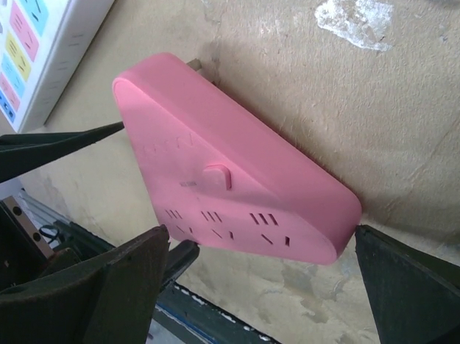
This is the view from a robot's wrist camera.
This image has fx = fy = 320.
How far is it, along the gripper's heading, from the fingertips to the white power strip near (40, 23)? Give it in cm. Number only. -> 14.0
Tell me which way, left or right, the TCP should go for the white power strip near (40, 23). -> left
distance from fingertips to the pink triangular socket block near (246, 198)? Give it in cm. Number only. -> 1.6
